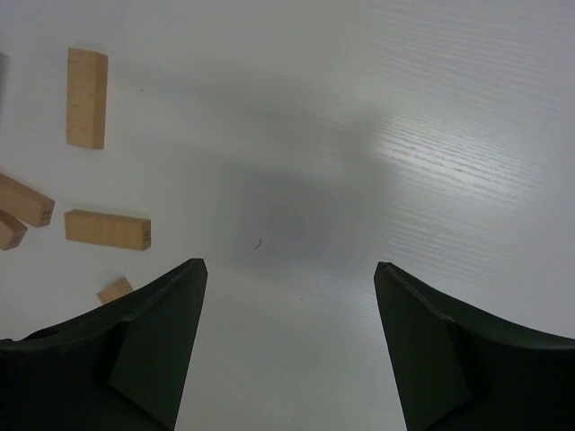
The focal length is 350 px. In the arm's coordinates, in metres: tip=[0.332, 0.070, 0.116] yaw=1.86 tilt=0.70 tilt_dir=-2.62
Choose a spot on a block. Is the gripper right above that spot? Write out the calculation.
Block: pixel (86, 65)
Spot straight below the gripper: (321, 218)
Error right in the picture ≈ -0.180 m
Error up in the picture ≈ 0.117 m
Picture right, in the arm's axes = (cos(yaw), sin(yaw)) = (cos(1.86), sin(1.86)) = (-0.285, 0.958)
Picture up, in the arm's axes = (-sin(yaw), cos(yaw)) = (-0.958, -0.285)
Move = error right × picture right + error up × picture up = -0.180 × (-0.285, 0.958) + 0.117 × (-0.958, -0.285) = (-0.061, -0.206) m
Goal = tip + move = (0.332, 0.070) + (-0.061, -0.206) = (0.271, -0.136) m
Length of the move = √((-0.061)² + (-0.206)²) = 0.215 m
Lined up (within 0.02 m)? 0.215 ≥ 0.02, so no
